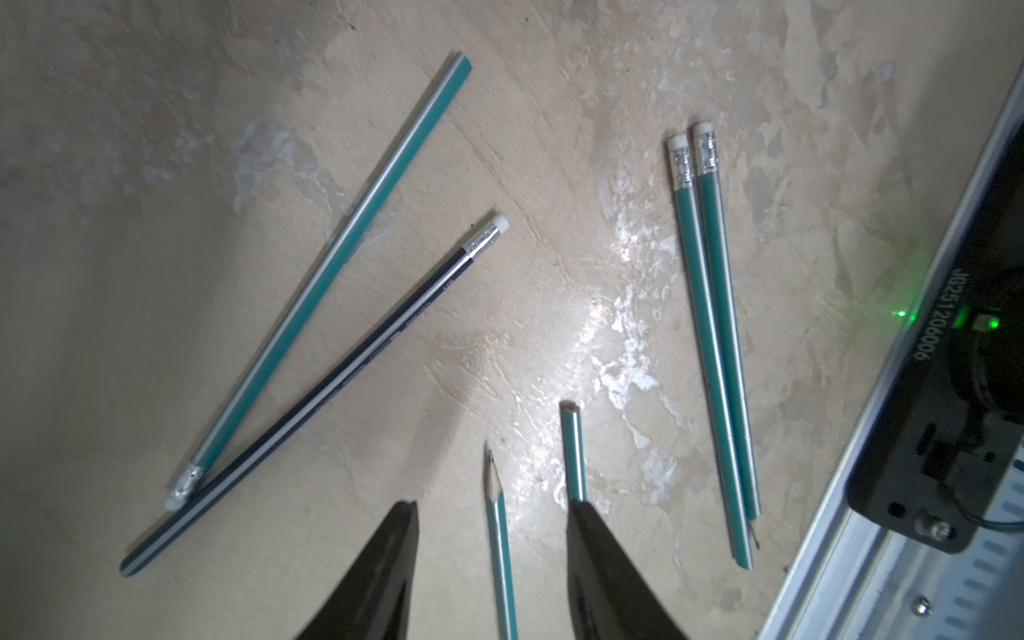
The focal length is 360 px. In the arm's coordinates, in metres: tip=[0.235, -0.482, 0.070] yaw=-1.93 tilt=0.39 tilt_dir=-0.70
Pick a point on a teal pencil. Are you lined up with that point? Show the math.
Teal pencil: pixel (492, 485)
Going straight down, the gripper lands at: (484, 436)
Error right in the picture ~ 0.003 m
Error up in the picture ~ -0.020 m
Picture right, in the arm's axes = (cos(yaw), sin(yaw)) = (cos(-1.93), sin(-1.93)) = (-0.352, -0.936)
Picture up, in the arm's axes = (-sin(yaw), cos(yaw)) = (0.936, -0.352)
Move = error right * picture right + error up * picture up = 0.003 * (-0.352, -0.936) + (-0.020) * (0.936, -0.352) = (-0.020, 0.004) m
New position = tip + move = (0.235, -0.482) + (-0.020, 0.004) = (0.215, -0.478) m
Length of the move = sqrt((-0.020)**2 + 0.004**2) = 0.02040 m
Lined up (within 0.02 m)? 0.02040 >= 0.02, so no
